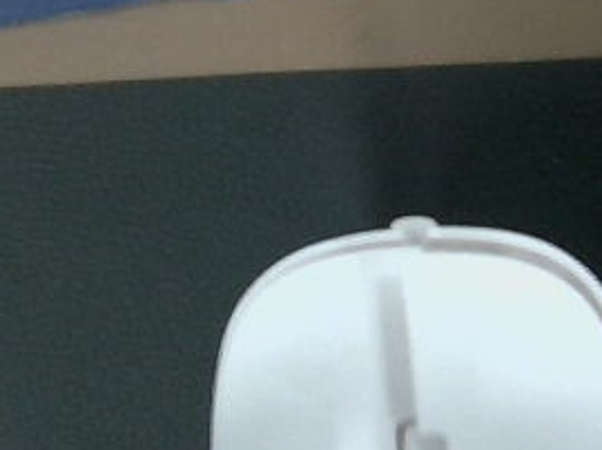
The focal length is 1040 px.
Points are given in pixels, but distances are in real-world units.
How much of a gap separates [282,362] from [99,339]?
69 millimetres

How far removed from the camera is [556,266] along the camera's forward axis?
0.436 ft

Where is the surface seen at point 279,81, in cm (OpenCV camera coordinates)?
(-0.4, -2.5, 18.2)

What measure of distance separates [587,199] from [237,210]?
62 millimetres

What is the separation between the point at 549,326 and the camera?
0.424ft

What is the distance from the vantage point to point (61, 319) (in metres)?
0.19

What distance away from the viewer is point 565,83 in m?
0.18

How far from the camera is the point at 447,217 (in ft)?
0.60

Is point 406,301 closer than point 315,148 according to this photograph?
Yes

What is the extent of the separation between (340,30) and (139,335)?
0.218 feet

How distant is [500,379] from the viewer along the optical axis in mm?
130

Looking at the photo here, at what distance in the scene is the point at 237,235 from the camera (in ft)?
0.61

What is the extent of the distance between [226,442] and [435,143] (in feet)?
0.23

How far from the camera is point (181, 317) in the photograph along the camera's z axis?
0.624 feet

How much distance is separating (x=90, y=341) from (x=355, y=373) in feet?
0.25

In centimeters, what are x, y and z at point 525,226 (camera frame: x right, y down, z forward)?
(4.0, 0.0, 18.1)

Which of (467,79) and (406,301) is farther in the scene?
(467,79)

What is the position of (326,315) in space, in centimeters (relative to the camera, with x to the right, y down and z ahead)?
(0.3, 1.1, 13.2)

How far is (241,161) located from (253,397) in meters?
0.06

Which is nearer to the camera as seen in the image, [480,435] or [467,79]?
[480,435]

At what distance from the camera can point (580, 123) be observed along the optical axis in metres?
0.18
